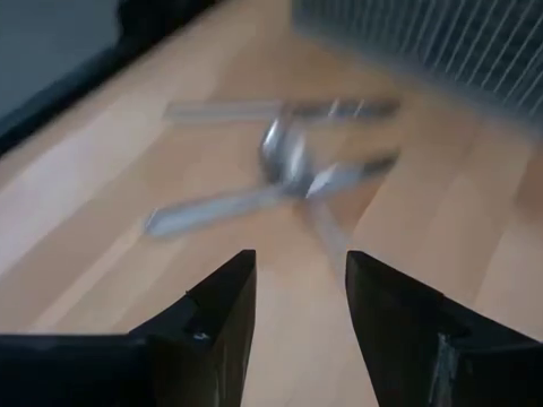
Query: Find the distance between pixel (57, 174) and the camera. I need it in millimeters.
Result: 302
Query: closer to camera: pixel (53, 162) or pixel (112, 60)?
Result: pixel (53, 162)
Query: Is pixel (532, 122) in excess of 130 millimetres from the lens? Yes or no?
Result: yes
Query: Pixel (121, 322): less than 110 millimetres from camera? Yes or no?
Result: no
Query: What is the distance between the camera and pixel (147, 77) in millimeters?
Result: 380
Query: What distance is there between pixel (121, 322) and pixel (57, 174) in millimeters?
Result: 149
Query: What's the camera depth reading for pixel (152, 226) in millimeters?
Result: 272
